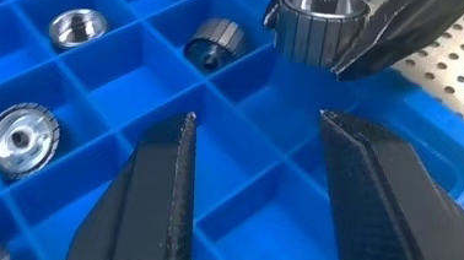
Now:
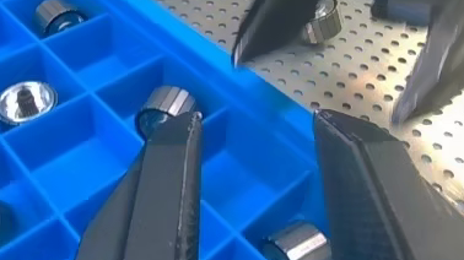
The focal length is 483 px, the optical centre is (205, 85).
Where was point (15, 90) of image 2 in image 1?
[68, 16]
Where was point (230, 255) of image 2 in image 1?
[274, 179]
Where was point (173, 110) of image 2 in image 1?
[223, 41]
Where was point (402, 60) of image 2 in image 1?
hidden
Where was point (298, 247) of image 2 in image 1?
hidden
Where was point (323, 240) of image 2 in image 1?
hidden
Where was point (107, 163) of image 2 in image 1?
[155, 90]
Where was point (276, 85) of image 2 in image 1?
hidden
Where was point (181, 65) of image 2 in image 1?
out of view
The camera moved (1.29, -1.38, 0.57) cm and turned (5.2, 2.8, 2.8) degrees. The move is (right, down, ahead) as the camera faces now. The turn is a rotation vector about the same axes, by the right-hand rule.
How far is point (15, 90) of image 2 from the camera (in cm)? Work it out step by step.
In image 1: (68, 16)
Lens distortion: small
With the camera's turn undone = (68, 16) rotated by (-5.2, -2.8, -2.8) degrees = (41, 67)
Disparity in x = 41 - 15 = 26 px
Pixels from centre = 41 - 205 = -164 px
Depth = (focal length × move right - pixels from centre × move ahead) / disparity = (483 × 1.29 - (-164) × 0.57) / 26 = (623.07 - (-93.48)) / 26 = 716.55 / 26 = 27.6 cm
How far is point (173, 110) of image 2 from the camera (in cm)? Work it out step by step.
In image 1: (223, 41)
Lens distortion: small
With the camera's turn undone = (223, 41) rotated by (-5.2, -2.8, -2.8) degrees = (198, 85)
Disparity in x = 198 - 173 = 25 px
Pixels from centre = 198 - 205 = -7 px
Depth = (focal length × move right - pixels from centre × move ahead) / disparity = (483 × 1.29 - (-7) × 0.57) / 25 = (623.07 - (-3.99)) / 25 = 627.06 / 25 = 25.1 cm
